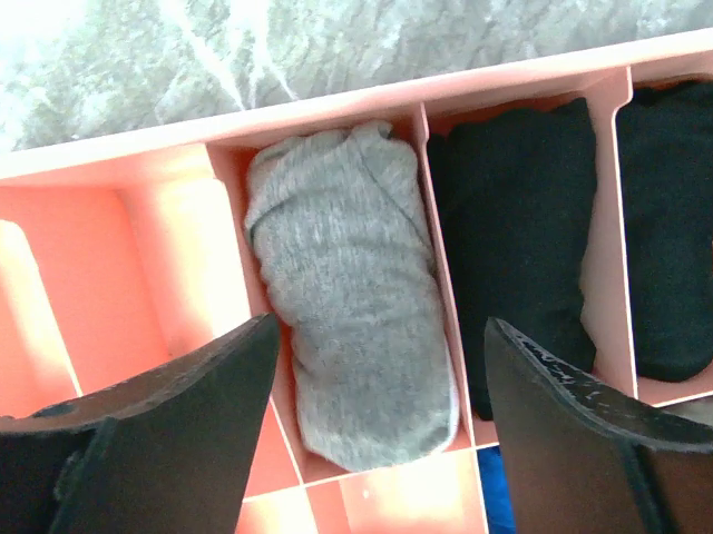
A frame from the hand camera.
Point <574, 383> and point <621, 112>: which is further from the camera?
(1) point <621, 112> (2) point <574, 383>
(1) point <621, 112>
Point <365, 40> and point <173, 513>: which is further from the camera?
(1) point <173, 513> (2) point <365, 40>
(2) point <365, 40>
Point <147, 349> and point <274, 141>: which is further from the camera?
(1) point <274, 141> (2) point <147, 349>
(2) point <147, 349>
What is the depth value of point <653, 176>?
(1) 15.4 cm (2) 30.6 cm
(1) 15.4 cm
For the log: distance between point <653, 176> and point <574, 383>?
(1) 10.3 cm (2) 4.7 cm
(1) 10.3 cm
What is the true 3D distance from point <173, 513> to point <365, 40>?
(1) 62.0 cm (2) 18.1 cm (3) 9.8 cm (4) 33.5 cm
(2) 18.1 cm
